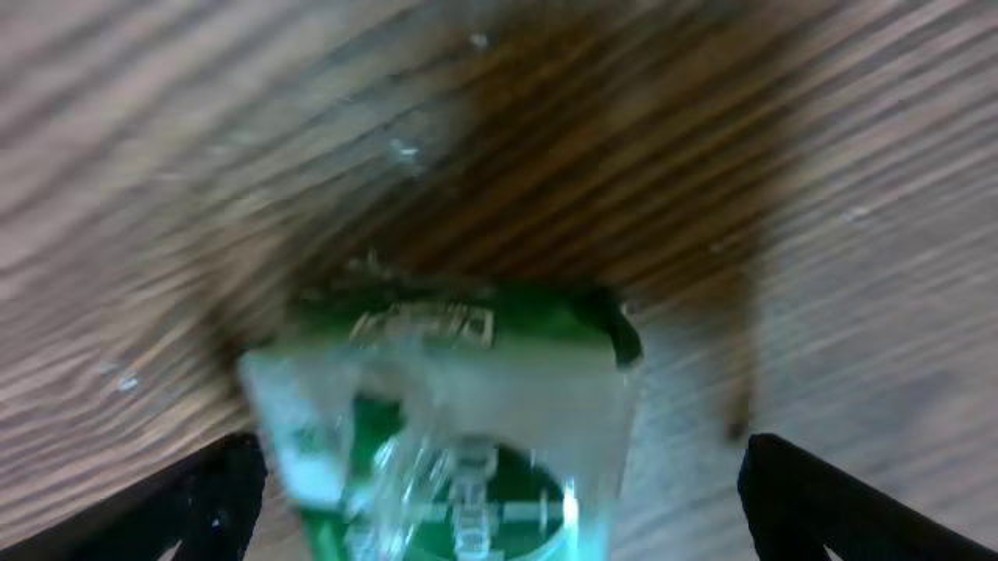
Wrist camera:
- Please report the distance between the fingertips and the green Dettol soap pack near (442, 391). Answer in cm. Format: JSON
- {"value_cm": 3}
